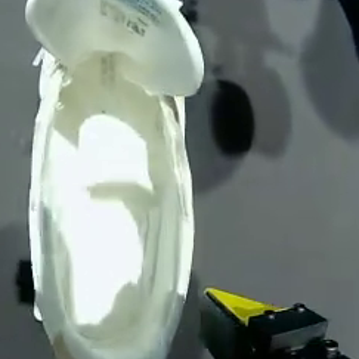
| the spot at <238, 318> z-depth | 8.3 centimetres |
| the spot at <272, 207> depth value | 27.3 centimetres |
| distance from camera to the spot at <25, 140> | 21.8 centimetres |
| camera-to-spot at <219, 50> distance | 28.9 centimetres |
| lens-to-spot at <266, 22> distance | 32.1 centimetres |
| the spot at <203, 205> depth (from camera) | 25.3 centimetres |
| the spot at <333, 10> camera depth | 37.7 centimetres |
